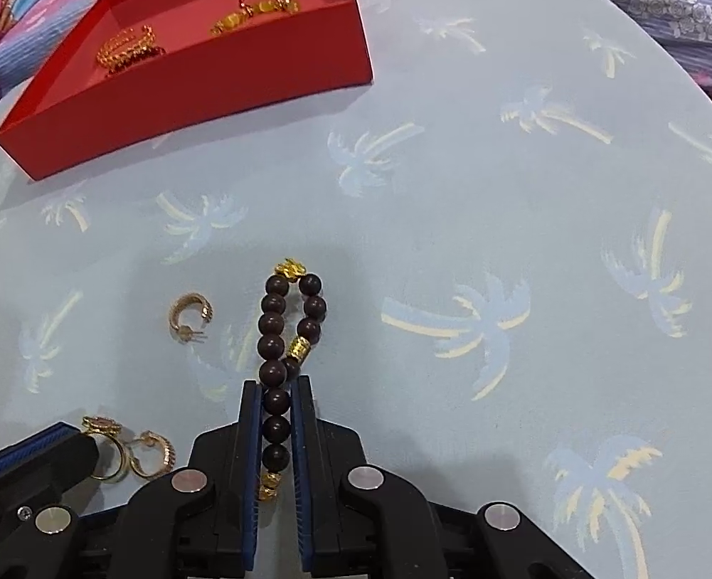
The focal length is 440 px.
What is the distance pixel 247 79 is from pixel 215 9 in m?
0.20

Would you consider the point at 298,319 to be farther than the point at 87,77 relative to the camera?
No

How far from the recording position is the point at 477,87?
0.20 m

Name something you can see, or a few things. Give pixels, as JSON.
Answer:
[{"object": "bead bracelet", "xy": [286, 334]}]

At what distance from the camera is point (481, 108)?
19.6cm

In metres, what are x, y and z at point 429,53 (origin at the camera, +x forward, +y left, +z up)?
(0.226, -0.047, 0.134)

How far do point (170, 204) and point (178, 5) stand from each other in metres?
0.30

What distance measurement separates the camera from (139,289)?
175mm

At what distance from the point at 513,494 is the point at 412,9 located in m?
0.29

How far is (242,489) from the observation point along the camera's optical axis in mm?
76

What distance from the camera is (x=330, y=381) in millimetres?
143

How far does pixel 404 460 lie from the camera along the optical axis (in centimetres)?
12.7

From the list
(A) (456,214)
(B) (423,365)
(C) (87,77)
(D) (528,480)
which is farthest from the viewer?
(C) (87,77)

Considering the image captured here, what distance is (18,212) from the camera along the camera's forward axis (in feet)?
0.75

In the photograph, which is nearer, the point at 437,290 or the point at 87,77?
the point at 437,290

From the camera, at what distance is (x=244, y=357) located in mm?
152

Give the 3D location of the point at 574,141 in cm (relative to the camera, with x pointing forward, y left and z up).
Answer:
(17.8, -10.3, 6.6)

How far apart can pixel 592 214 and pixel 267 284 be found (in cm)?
13.0
